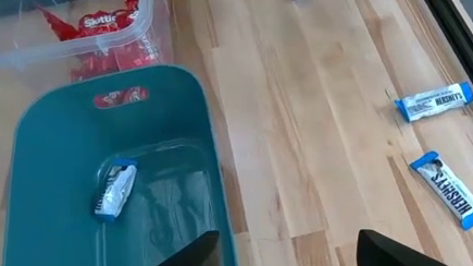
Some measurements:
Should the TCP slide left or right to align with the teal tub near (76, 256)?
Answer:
left
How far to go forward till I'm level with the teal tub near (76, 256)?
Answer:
approx. 22.7 cm
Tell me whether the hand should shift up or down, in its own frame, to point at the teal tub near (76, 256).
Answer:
down
